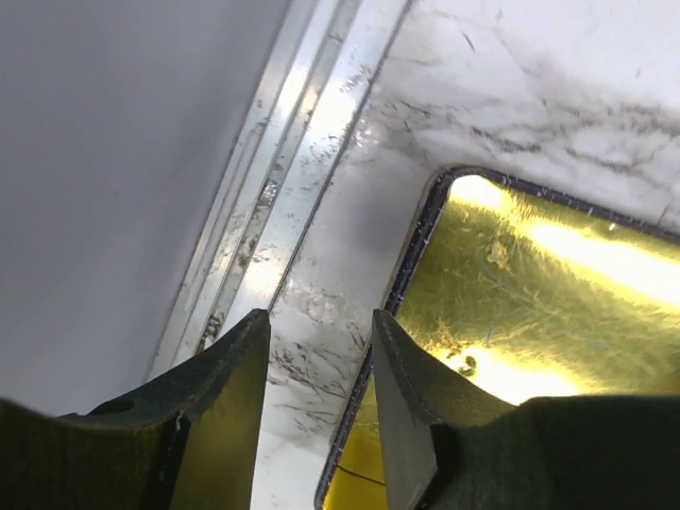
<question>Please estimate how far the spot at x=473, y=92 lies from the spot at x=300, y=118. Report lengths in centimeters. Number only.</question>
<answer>8.4</answer>
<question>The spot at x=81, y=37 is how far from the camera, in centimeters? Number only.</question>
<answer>11.9</answer>
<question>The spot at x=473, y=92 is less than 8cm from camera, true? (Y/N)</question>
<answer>N.</answer>
